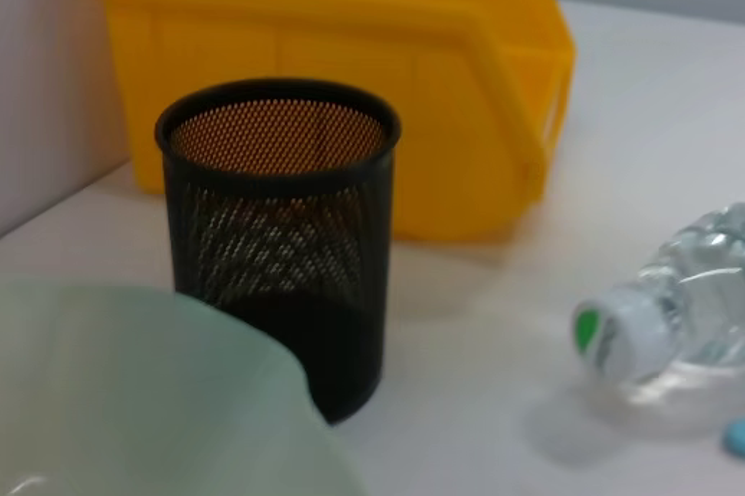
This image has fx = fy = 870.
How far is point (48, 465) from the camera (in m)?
0.292
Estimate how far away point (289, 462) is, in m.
0.244
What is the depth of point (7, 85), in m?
0.408
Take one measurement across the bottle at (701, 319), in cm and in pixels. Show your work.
Physical size ≈ 6.2 cm
Edge pixels: (676, 233), (719, 376)
Size in pixels = √((719 − 676)² + (376 − 233)²) = 149 px
